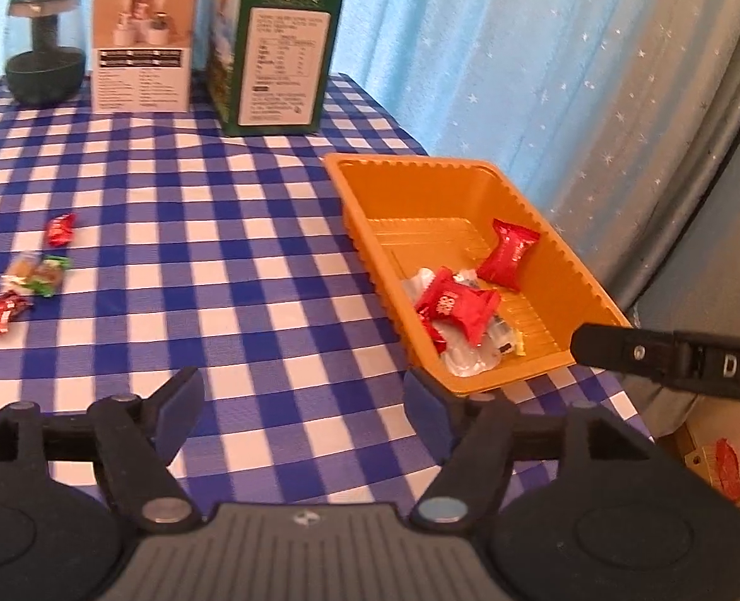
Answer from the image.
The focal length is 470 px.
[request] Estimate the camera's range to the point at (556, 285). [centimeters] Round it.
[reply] Somewhere near 43 cm.
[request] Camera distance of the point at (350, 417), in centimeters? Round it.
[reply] 32 cm, roughly.
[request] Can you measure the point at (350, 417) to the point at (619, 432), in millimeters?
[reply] That's roughly 252 mm.
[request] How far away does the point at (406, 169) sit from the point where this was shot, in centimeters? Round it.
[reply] Maybe 47 cm.
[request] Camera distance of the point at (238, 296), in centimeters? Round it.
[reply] 37 cm or so.
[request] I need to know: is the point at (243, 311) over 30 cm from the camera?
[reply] yes
